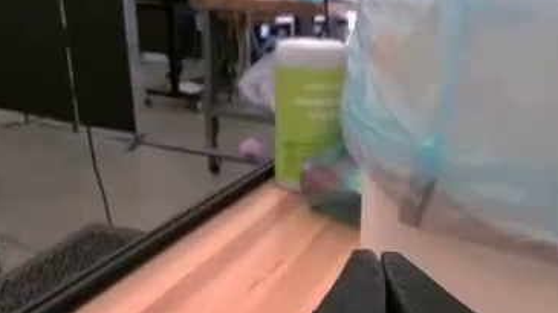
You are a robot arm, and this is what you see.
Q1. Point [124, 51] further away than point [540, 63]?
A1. Yes.

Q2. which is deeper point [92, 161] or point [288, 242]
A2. Point [92, 161].

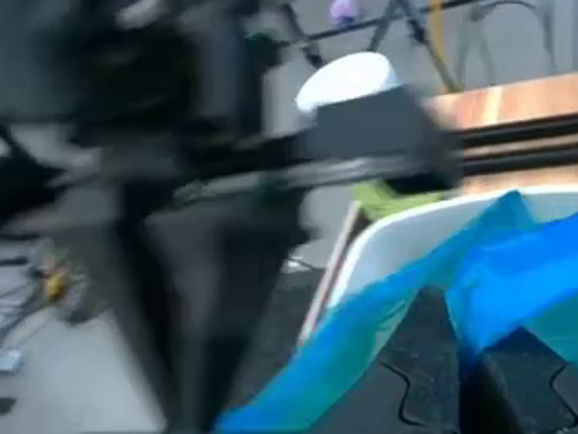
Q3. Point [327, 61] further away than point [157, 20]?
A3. Yes.

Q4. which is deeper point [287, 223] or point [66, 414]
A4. Point [66, 414].

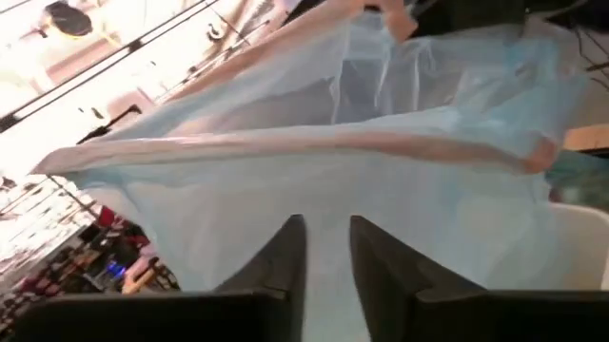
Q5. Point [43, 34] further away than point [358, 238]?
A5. Yes.

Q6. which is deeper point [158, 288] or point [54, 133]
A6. Point [54, 133].

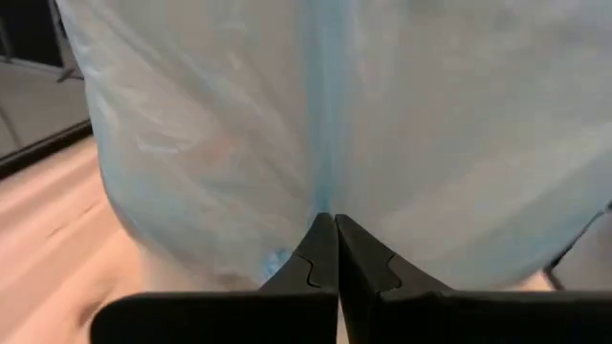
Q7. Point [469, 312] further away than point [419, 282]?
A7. No.

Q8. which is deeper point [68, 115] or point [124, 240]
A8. Point [68, 115].

